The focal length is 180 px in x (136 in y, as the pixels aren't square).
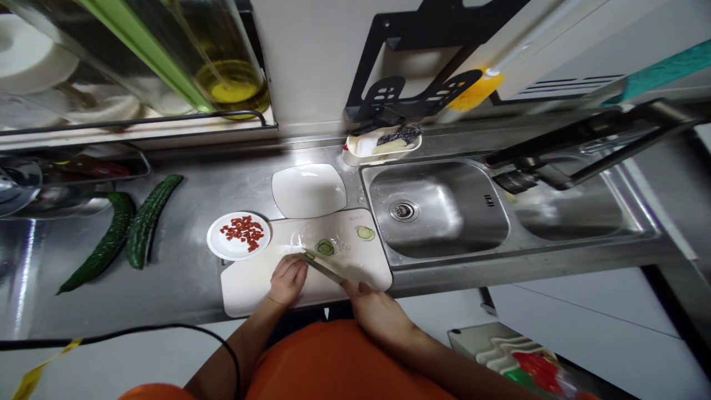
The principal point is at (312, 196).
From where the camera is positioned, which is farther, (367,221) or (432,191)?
(432,191)

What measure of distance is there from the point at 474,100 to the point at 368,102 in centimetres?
19.7

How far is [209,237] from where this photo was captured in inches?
16.50

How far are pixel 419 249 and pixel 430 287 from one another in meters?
0.19

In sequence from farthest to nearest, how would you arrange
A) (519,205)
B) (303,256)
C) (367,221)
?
(519,205) > (367,221) > (303,256)

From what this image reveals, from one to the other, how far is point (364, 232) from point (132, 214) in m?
0.59

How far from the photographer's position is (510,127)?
0.50 meters

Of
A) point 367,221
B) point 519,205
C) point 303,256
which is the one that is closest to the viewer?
point 303,256

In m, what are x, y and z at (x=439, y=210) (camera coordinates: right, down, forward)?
(0.468, 0.068, 0.650)

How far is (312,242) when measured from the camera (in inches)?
16.91

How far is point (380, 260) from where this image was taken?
423 millimetres

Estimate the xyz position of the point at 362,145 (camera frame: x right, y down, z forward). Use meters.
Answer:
(0.122, -0.165, 0.430)

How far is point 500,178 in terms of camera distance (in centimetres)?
33.2

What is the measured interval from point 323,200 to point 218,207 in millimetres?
285

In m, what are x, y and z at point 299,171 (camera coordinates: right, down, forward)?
(-0.032, -0.083, 0.443)

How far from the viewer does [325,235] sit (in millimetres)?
438

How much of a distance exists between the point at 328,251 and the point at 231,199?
0.31 metres

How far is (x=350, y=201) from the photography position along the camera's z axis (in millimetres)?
459

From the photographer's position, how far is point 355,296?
28.5 cm

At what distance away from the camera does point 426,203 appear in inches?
25.89

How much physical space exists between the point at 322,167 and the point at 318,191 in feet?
0.27

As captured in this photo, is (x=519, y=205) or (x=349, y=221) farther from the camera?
(x=519, y=205)
